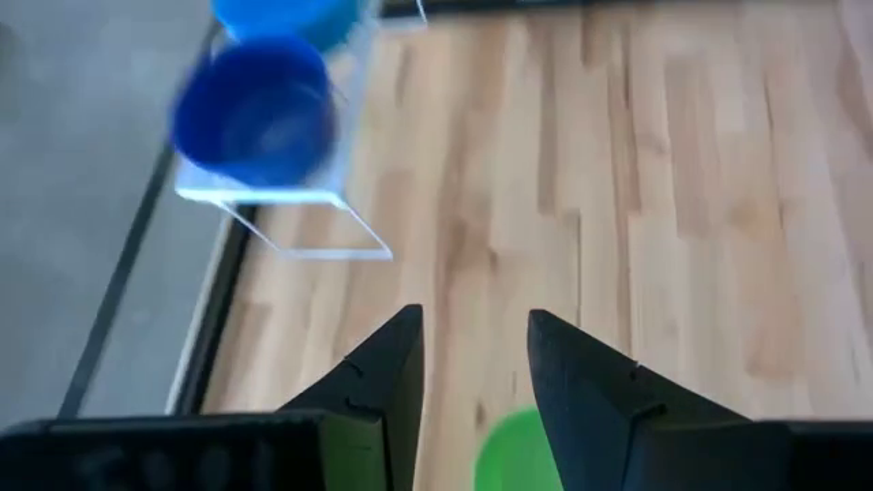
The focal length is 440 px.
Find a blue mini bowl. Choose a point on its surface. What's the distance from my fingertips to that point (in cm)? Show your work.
Where the fingertips would meet: at (481, 326), depth ~ 11.0 cm
Blue mini bowl: at (253, 117), depth ~ 35.1 cm
Forward = object depth - fingertip depth = 35.1 - 11.0 = 24.1 cm
Right of the fingertips ~ -16.0 cm
Down from the fingertips ~ -12.4 cm
Straight-line distance = sqrt(forward**2 + right**2 + down**2) = sqrt(24.1**2 + (-16.0)**2 + (-12.4)**2) = 31.5 cm
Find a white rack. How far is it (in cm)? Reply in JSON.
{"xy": [205, 186], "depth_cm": 33.8}
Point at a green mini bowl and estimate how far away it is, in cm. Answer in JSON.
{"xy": [516, 461], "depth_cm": 35.9}
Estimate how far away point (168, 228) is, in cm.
161.6
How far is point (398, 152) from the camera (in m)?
0.507
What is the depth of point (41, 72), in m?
2.129
